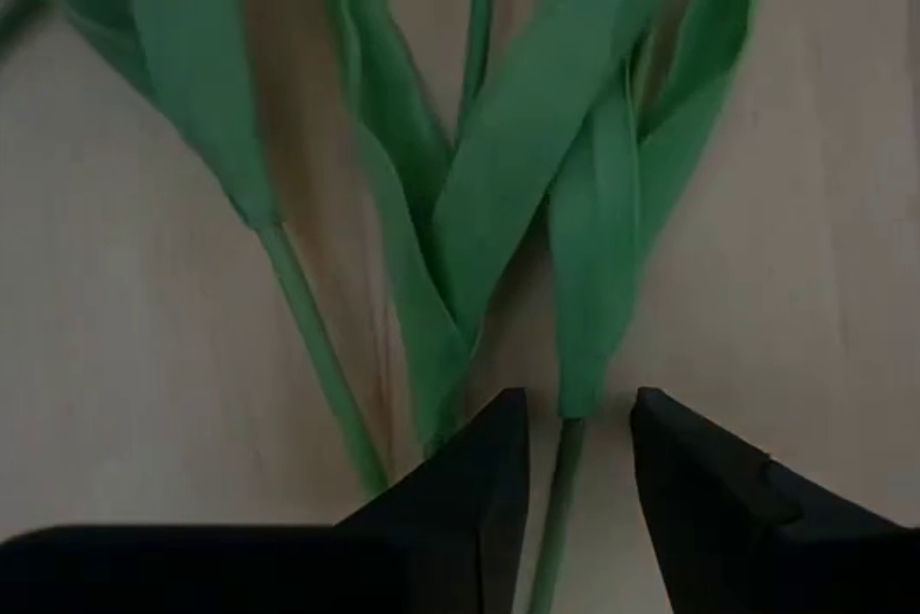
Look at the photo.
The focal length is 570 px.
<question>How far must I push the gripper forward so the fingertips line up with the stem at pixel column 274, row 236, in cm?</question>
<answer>1.5</answer>
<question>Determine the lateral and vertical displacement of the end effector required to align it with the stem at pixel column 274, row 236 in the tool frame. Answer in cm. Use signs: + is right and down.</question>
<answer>-6.2, -3.1</answer>
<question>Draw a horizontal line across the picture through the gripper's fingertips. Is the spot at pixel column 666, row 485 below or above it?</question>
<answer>below</answer>
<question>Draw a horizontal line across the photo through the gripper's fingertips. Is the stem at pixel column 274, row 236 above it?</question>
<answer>yes</answer>
